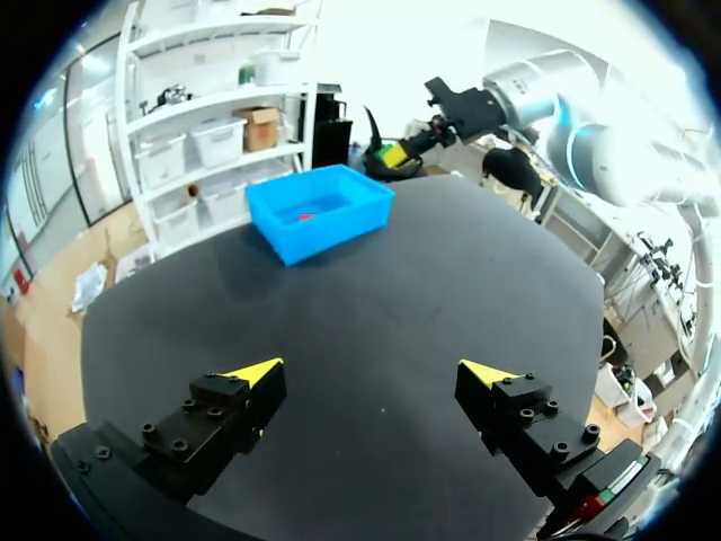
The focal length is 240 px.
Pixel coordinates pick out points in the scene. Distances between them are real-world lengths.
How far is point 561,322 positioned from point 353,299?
0.405 meters

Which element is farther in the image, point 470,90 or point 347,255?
point 347,255

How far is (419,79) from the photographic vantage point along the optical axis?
202.1 cm

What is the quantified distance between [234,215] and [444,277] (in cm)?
141.8

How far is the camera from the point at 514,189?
139.0cm

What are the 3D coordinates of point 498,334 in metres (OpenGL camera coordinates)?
(0.193, -0.088, -0.316)

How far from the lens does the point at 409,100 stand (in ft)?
7.089

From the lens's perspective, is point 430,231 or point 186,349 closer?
point 186,349

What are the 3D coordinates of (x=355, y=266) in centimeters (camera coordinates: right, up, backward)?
(-2.4, 1.4, -37.0)

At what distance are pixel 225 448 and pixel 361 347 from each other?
9.00 inches

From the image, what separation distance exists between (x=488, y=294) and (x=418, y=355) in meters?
0.185

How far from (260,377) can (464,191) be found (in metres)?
0.779

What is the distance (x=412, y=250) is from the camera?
1.391ft

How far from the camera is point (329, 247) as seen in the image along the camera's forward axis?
1.287 feet

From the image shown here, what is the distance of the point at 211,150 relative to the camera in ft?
2.955

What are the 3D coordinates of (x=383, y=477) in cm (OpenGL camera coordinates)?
(1.3, -19.6, -17.0)

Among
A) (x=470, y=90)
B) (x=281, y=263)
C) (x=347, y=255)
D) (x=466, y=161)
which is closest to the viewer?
(x=470, y=90)

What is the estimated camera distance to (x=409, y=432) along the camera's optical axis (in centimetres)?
20.8

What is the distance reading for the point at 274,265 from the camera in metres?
0.345

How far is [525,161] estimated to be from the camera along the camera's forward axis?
1.233 metres

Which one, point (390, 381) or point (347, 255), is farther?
point (347, 255)

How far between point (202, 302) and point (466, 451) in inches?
15.14

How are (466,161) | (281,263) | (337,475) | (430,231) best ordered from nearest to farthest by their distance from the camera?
(337,475), (281,263), (430,231), (466,161)
